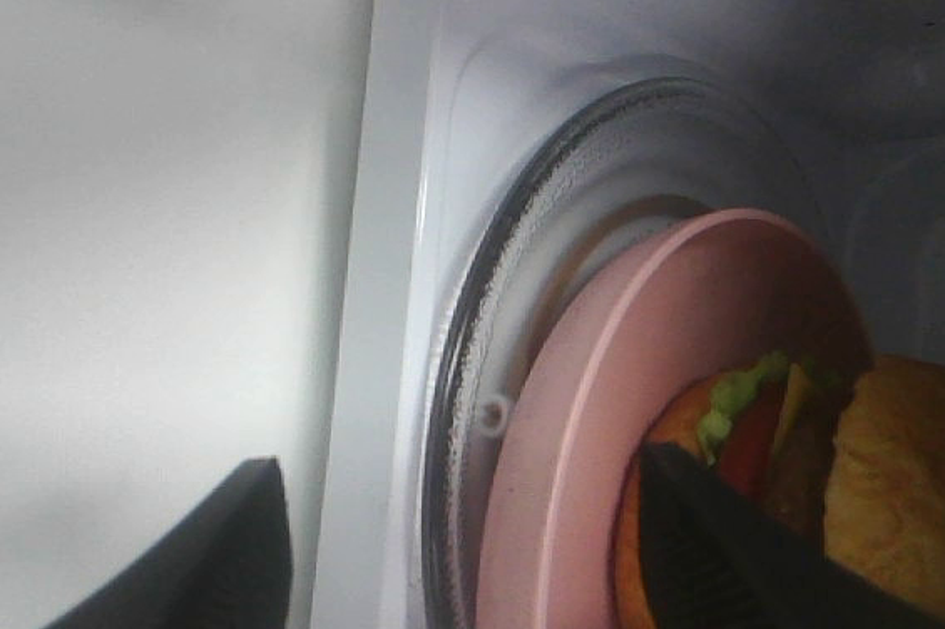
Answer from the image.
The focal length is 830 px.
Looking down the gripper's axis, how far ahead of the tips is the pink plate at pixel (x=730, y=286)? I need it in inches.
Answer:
Still 6.2 in.
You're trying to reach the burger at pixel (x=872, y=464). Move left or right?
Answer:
right
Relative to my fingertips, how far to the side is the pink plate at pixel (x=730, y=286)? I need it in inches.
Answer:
Estimate: 3.7 in right.
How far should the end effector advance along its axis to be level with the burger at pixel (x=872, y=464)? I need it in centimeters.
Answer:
6.6 cm or so.
